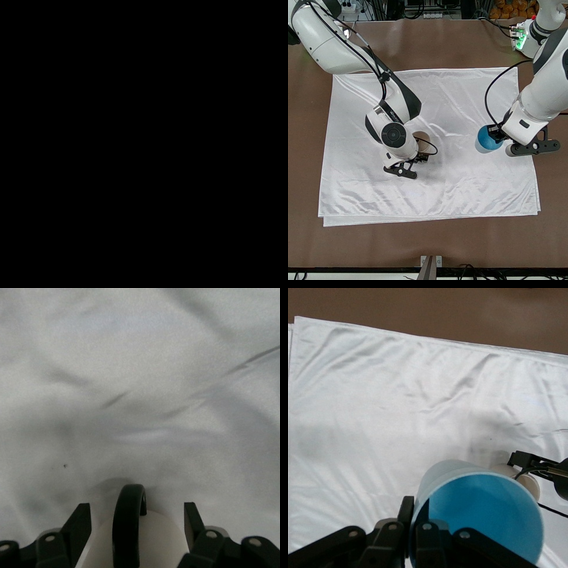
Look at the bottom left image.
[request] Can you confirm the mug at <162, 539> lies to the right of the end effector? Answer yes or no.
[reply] Yes
